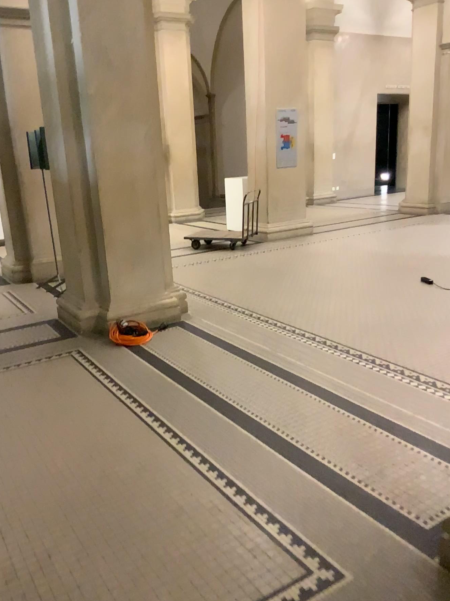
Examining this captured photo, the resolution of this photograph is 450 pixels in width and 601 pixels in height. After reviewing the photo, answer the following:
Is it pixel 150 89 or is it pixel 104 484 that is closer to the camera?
pixel 104 484

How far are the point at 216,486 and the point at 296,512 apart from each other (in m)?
0.40

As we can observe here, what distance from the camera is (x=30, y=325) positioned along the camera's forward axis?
4.96 m

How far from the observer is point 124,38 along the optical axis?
14.4 ft

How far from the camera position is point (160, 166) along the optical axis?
4848mm

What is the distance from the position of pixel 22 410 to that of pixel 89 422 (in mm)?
517

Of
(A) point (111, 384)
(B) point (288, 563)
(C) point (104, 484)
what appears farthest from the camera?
(A) point (111, 384)

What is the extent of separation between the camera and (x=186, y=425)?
3.15m

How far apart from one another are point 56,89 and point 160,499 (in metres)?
3.42

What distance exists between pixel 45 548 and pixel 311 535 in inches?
42.5

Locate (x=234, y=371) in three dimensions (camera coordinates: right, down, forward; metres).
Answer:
(0.07, 0.51, 3.92)

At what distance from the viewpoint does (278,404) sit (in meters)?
3.36

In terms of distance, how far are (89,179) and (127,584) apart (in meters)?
3.39

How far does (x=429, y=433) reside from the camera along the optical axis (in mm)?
2926

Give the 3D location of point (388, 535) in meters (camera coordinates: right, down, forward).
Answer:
(0.65, 0.93, 2.18)

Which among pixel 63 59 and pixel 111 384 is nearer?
pixel 111 384

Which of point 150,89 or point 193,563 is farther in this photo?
point 150,89

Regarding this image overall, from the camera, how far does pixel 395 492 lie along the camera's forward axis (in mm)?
2441

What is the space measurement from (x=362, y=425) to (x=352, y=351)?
117 cm

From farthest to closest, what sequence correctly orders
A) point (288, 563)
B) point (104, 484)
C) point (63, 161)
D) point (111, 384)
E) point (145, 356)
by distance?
point (63, 161) > point (145, 356) > point (111, 384) > point (104, 484) > point (288, 563)

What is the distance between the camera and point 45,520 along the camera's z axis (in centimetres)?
238

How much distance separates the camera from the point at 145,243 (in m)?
4.92

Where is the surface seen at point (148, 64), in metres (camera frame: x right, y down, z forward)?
(-0.65, -1.99, 4.57)
